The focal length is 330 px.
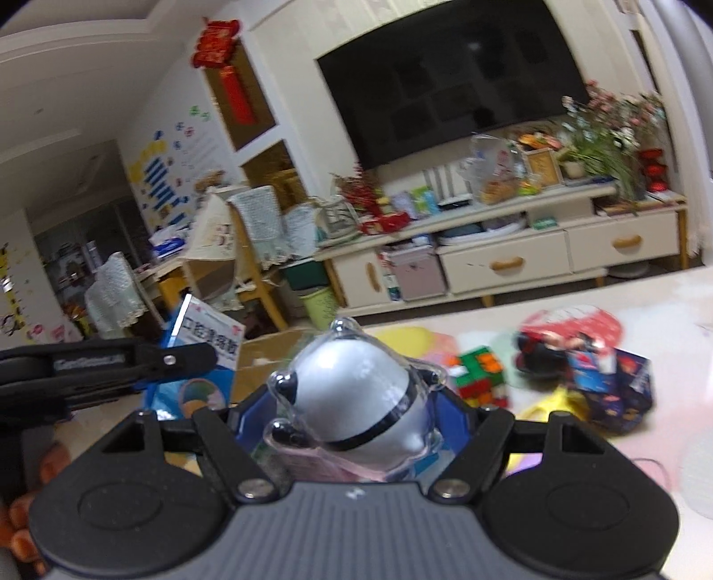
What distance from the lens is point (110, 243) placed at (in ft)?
9.84

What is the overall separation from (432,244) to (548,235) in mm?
477

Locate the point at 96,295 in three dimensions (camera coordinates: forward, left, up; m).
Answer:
(1.444, 1.469, 0.084)

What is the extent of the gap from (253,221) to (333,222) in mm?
392

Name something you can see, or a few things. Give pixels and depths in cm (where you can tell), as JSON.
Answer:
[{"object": "puzzle cube", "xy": [481, 375], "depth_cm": 28.3}, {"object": "cardboard box", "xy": [268, 357], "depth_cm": 43.9}, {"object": "dark blue printed box", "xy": [615, 384], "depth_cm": 19.6}, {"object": "red-patterned packet", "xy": [575, 330]}]

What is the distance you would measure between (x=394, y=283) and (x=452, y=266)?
0.28 meters

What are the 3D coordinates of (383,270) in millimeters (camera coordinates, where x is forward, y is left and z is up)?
(1453, -118, 176)

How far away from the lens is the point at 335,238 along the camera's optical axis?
1.55 m

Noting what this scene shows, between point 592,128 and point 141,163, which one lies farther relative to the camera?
point 141,163

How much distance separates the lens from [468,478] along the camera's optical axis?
0.185 ft

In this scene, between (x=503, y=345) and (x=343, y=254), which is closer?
(x=503, y=345)

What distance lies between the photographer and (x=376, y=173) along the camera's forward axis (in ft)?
5.02

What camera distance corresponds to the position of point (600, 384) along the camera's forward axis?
0.654 feet

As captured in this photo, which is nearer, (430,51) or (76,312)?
(430,51)

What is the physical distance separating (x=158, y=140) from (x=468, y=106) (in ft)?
7.06

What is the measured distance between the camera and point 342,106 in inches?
54.37

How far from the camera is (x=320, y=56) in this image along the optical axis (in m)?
1.27

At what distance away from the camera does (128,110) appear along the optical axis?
1803 millimetres
